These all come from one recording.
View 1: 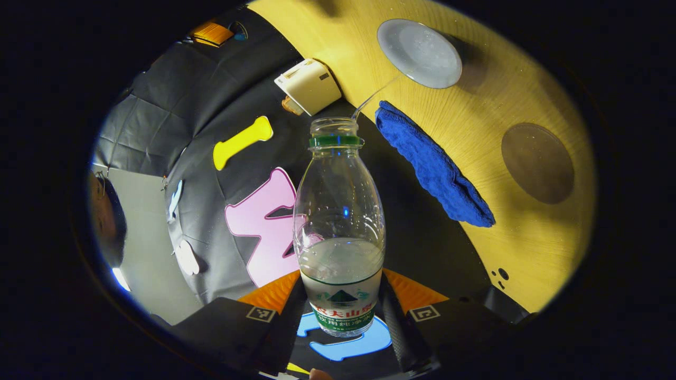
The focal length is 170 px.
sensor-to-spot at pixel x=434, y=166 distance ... 26.0 cm
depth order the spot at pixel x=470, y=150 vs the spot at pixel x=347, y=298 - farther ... the spot at pixel x=470, y=150
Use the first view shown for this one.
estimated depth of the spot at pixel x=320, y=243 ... 8.8 cm
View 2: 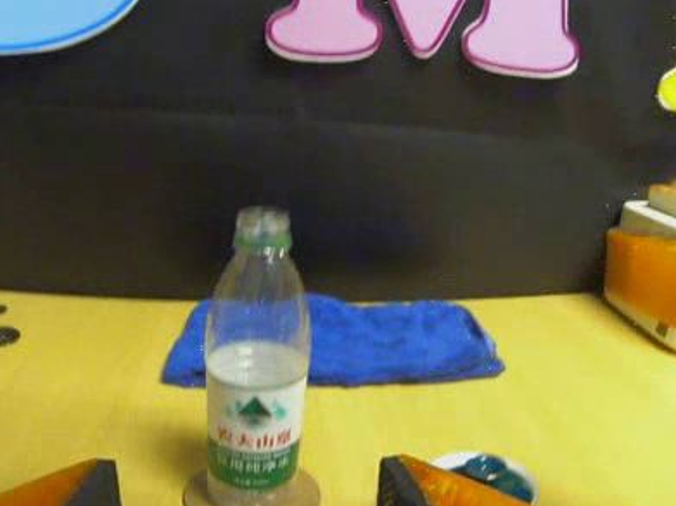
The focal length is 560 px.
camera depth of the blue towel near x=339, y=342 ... 56.4 cm
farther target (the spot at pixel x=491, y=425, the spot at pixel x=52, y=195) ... the spot at pixel x=52, y=195
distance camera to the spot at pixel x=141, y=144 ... 52.1 cm
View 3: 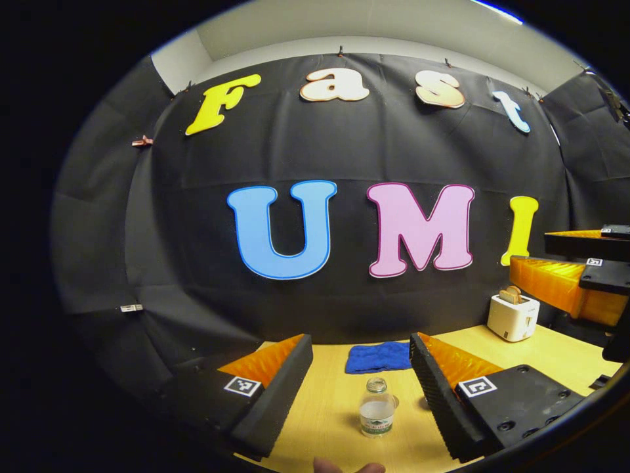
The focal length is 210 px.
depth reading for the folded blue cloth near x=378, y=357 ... 54.6 cm
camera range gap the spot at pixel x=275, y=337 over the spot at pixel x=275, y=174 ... 9.1 cm
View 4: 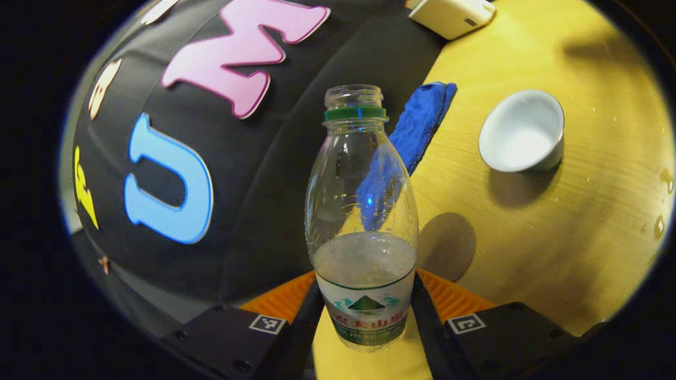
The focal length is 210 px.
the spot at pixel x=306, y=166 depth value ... 44.7 cm
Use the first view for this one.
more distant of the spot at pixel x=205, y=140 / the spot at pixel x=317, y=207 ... the spot at pixel x=205, y=140
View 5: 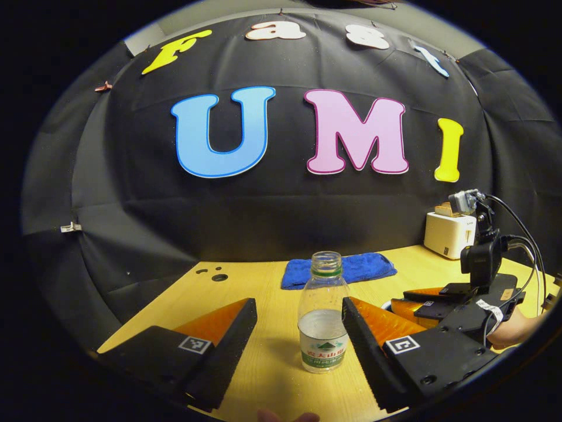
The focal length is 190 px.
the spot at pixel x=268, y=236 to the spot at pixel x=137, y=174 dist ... 53.3 cm
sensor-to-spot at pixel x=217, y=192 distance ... 53.4 cm
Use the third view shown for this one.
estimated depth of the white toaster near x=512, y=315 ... 41.4 cm
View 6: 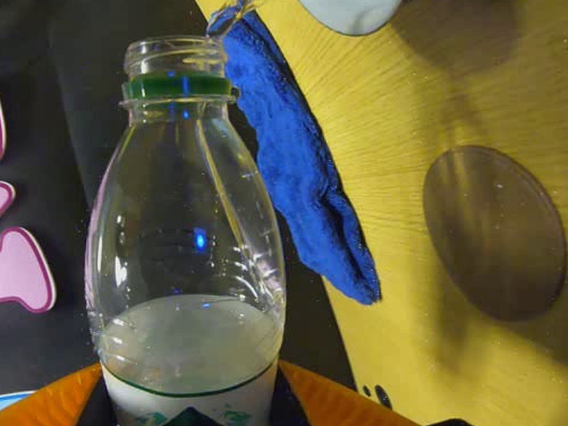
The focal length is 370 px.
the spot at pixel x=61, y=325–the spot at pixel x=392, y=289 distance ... 35.6 cm
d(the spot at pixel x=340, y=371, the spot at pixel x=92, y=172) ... 46.9 cm
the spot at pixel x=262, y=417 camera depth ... 10.7 cm
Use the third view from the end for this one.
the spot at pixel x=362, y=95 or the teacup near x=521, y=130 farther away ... the teacup near x=521, y=130
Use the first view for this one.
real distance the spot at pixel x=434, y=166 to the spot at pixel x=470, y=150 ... 10.7 cm
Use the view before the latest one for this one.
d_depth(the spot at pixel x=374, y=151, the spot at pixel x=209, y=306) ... 11.4 cm
